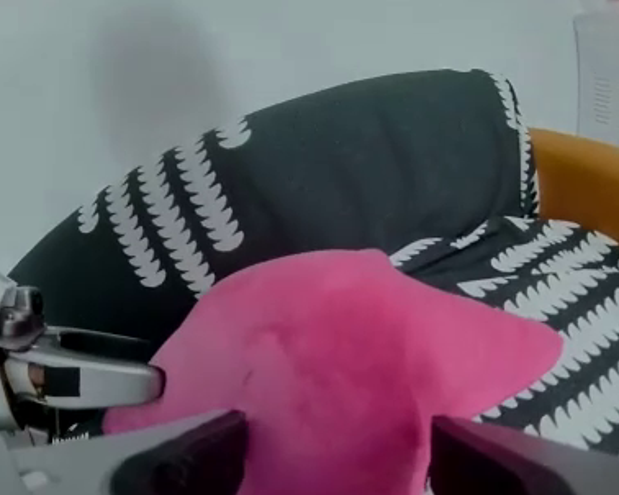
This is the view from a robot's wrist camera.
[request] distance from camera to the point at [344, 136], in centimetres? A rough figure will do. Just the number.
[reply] 33
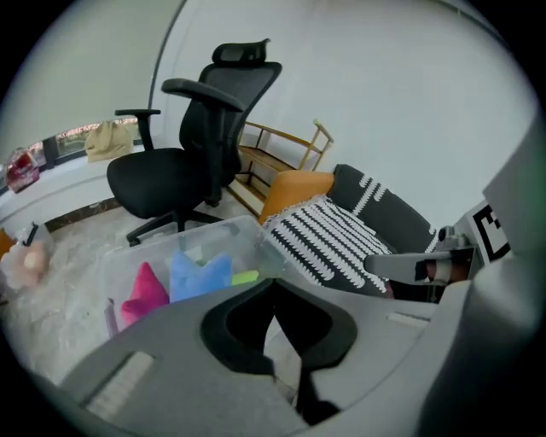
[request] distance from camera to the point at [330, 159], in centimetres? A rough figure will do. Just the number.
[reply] 91
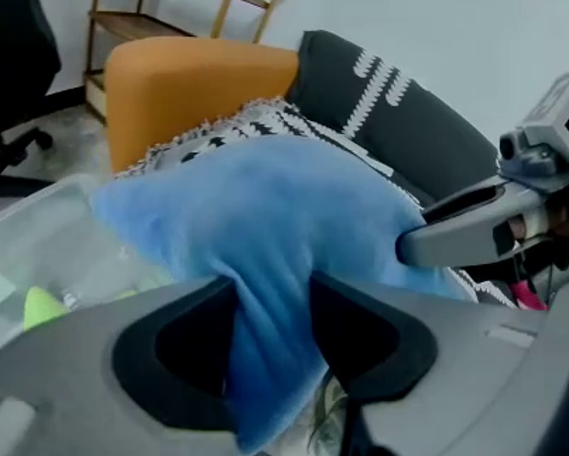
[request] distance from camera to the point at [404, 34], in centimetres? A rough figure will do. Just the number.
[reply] 43
